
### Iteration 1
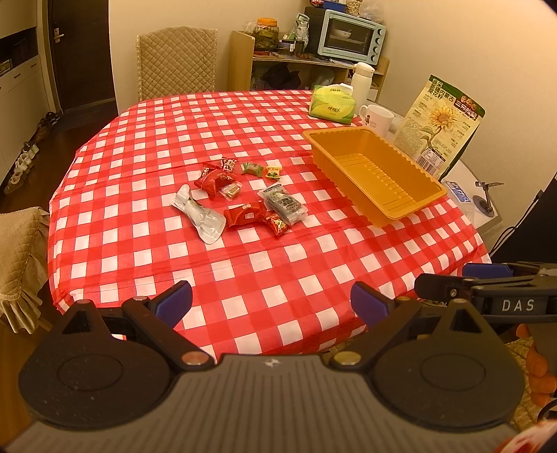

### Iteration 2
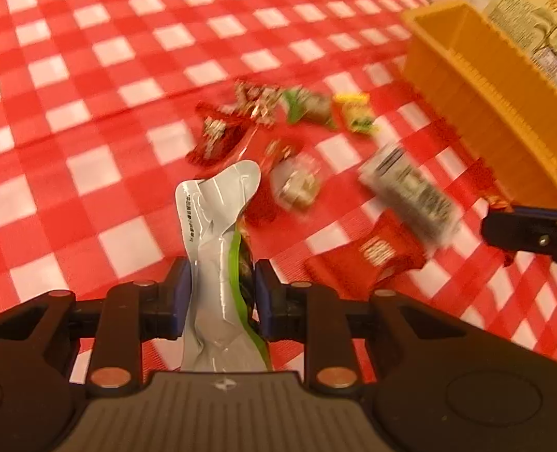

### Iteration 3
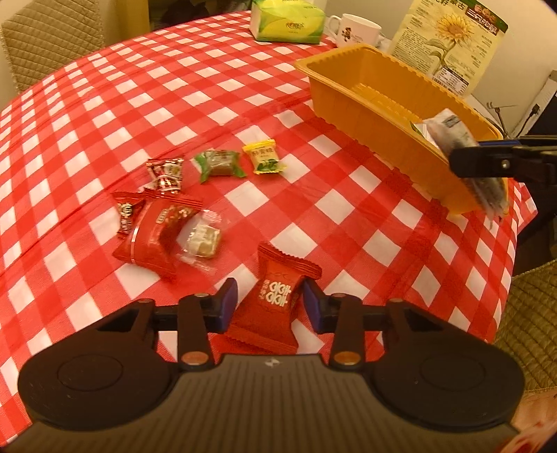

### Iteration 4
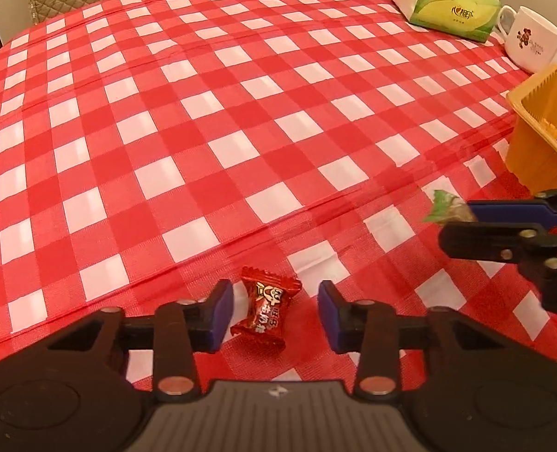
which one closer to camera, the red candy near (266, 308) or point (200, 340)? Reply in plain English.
Out of the red candy near (266, 308) and point (200, 340), closest to the camera is point (200, 340).
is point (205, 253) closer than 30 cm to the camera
Yes.
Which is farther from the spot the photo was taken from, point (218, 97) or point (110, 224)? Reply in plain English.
Depth comparison of point (218, 97) and point (110, 224): the farther is point (218, 97).
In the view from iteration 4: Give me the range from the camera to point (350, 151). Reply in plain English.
The camera's distance to point (350, 151) comes out to 24.4 cm.
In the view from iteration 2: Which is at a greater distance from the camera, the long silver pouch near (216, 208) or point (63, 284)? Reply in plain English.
Between the long silver pouch near (216, 208) and point (63, 284), the object deeper in the scene is point (63, 284).
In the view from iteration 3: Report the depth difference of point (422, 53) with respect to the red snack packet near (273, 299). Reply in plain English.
Relative to the camera, point (422, 53) is deeper than the red snack packet near (273, 299) by 21.5 cm.
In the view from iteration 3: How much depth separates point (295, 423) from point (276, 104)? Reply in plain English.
From the camera, point (276, 104) is more distant than point (295, 423) by 25.6 cm.
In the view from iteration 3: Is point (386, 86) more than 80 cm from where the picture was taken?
No.
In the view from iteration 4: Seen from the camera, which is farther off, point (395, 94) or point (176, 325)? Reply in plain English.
Seen from the camera, of point (395, 94) and point (176, 325) the further one is point (395, 94).
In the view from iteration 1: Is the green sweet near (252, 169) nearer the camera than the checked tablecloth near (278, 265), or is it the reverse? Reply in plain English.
Comparing the green sweet near (252, 169) with the checked tablecloth near (278, 265), the nearer to the camera is the checked tablecloth.
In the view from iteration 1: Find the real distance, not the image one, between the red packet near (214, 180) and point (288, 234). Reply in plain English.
A straight line from the red packet near (214, 180) to point (288, 234) would be 15.9 cm long.
